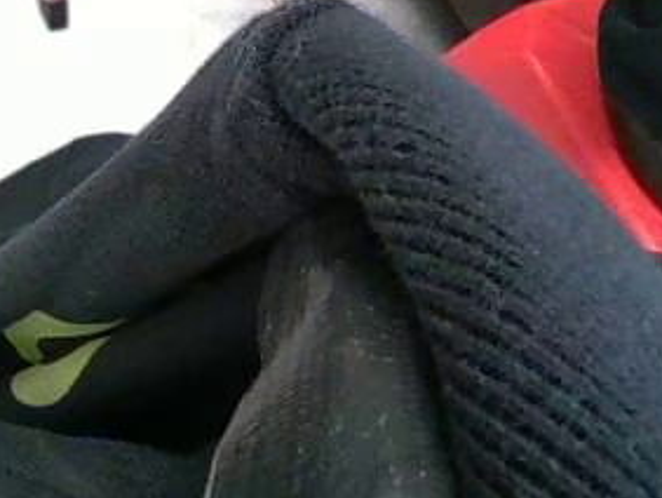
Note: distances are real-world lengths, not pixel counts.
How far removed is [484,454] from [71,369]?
2.44 inches

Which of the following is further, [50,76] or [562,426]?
[50,76]

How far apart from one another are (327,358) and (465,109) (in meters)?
0.021

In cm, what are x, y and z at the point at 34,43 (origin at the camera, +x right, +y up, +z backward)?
(-30.1, 21.0, -95.9)

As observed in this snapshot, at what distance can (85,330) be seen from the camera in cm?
10.4

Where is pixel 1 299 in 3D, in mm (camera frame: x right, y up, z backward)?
(-37, -5, -107)

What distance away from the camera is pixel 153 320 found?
98 millimetres

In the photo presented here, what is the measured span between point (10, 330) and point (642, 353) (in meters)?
0.076

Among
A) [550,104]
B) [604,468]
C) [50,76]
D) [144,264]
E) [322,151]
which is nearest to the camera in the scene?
[604,468]

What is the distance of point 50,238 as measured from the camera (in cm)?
10.2

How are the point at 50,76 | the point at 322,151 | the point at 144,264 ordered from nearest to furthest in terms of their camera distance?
the point at 322,151 → the point at 144,264 → the point at 50,76

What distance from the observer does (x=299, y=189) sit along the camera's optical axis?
77mm

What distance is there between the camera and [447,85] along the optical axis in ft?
0.233

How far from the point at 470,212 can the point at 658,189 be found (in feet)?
2.193

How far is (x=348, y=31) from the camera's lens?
77 millimetres

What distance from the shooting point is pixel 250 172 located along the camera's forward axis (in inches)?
3.14

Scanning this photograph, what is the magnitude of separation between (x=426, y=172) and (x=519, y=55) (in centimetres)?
67.9

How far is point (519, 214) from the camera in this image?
61mm

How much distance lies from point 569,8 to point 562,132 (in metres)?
0.101

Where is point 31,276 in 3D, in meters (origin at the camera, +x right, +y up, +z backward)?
(-0.032, -0.003, -0.104)

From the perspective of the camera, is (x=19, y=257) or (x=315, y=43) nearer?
(x=315, y=43)

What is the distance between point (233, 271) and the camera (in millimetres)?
90
